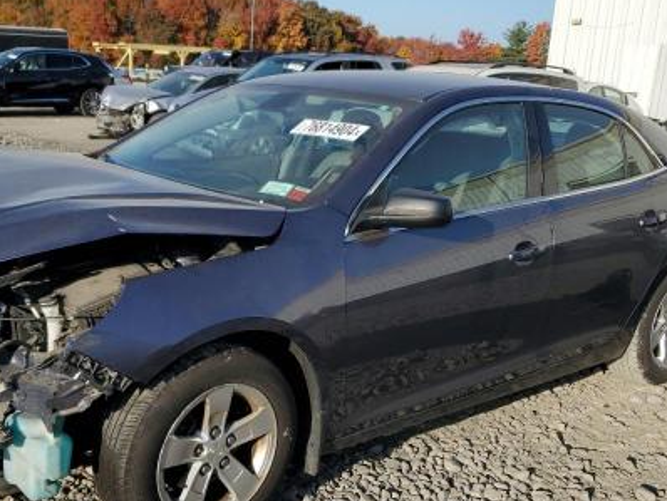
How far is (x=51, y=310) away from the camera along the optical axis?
9.00ft

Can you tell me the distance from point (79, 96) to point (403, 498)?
797 inches

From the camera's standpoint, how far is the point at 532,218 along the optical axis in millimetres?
3794

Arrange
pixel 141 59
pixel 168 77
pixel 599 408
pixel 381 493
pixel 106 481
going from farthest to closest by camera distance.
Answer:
1. pixel 141 59
2. pixel 168 77
3. pixel 599 408
4. pixel 381 493
5. pixel 106 481

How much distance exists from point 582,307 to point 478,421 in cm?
77

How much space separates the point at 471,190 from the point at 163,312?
5.15 ft

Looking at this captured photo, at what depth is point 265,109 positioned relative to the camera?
3970mm

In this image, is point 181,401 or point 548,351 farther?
point 548,351

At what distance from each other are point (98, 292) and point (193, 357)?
38cm

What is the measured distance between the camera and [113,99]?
15998 mm

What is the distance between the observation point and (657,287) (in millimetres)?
4616

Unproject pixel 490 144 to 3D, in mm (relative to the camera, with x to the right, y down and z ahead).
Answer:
(684, -460, 3783)

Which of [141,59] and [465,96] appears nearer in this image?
[465,96]

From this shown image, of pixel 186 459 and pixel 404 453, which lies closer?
pixel 186 459

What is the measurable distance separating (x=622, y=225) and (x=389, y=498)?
1.83 meters

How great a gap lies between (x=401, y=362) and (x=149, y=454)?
1.09m

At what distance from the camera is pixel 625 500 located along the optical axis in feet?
12.0

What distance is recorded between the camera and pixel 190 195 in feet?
10.5

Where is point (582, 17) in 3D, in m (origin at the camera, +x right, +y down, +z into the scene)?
(5.74, -5.38, 20.30)

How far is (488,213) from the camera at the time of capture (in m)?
3.63

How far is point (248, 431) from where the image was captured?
2952 mm

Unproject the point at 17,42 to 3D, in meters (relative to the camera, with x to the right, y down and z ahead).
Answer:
(-12.73, -8.37, 33.77)

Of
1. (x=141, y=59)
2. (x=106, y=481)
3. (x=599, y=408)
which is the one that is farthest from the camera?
(x=141, y=59)
